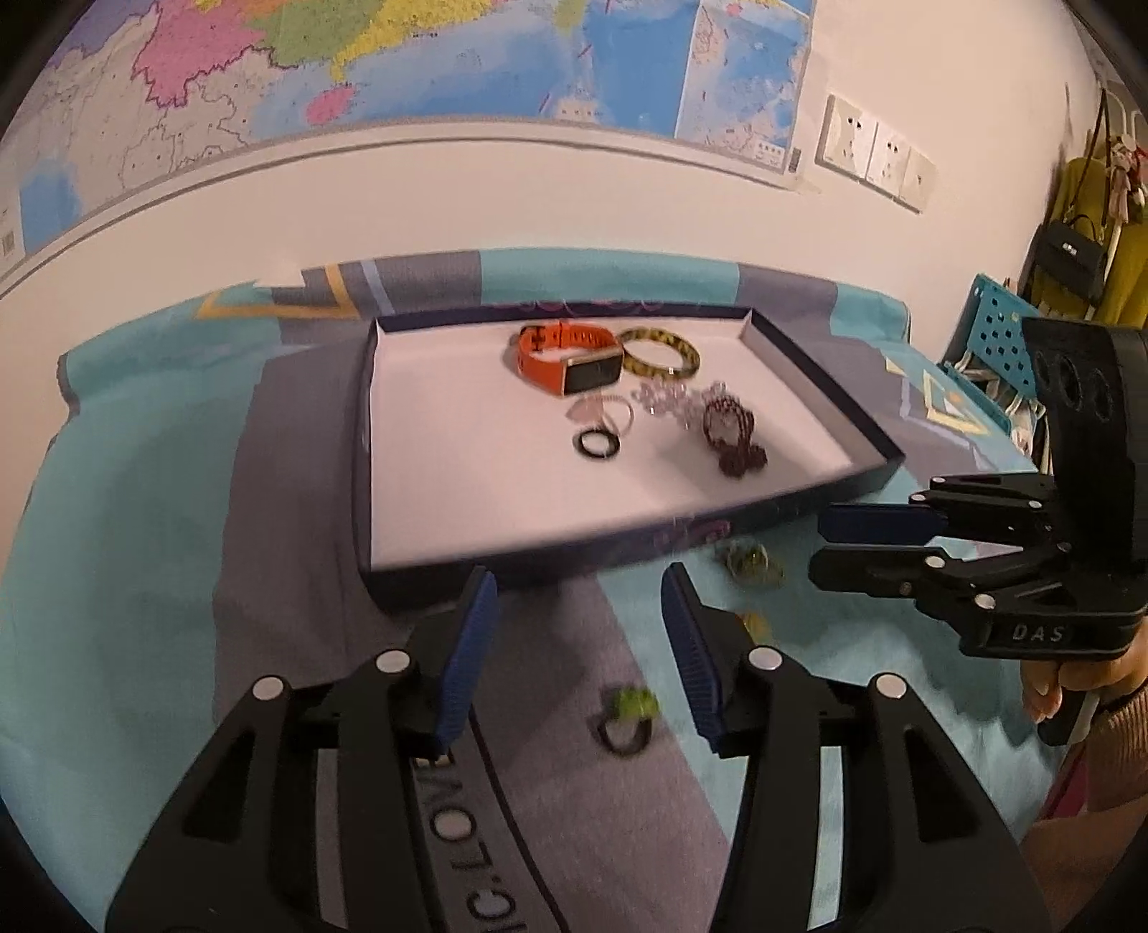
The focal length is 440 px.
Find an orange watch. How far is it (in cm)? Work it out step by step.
Location: (600, 367)
Opposite edges: (517, 358), (622, 358)
Span in pixels = 622 - 517 = 105 px
Actual span ≈ 6.2 cm
Distance from the camera = focal length × actual span / span in pixels = 440 × 6.2 / 105 = 26.0 cm
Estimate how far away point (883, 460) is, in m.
0.237
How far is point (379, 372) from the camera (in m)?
0.251
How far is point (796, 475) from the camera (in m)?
0.241
